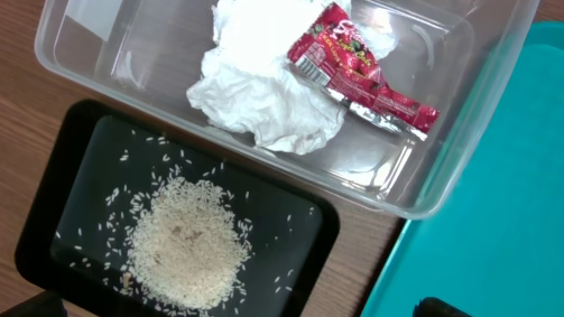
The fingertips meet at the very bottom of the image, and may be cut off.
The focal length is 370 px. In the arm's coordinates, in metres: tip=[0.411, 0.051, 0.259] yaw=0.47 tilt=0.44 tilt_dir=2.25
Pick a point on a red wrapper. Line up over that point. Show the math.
Red wrapper: pixel (331, 55)
Where the gripper would land: (266, 212)
Gap right in the picture ≈ 0.055 m
Gap up in the picture ≈ 0.141 m
Picture right, in the arm's axes = (cos(yaw), sin(yaw)) = (cos(0.47), sin(0.47)) = (0.892, 0.453)
Picture up, in the arm's axes = (-sin(yaw), cos(yaw)) = (-0.453, 0.892)
Move = gap right × picture right + gap up × picture up = 0.055 × (0.892, 0.453) + 0.141 × (-0.453, 0.892) = (-0.015, 0.151) m
Goal = tip + move = (0.411, 0.051) + (-0.015, 0.151) = (0.396, 0.202) m
Distance to move = √((-0.015)² + 0.151²) = 0.152 m
Lined up to begin with (within 0.02 m)? 0.152 ≥ 0.02, so no
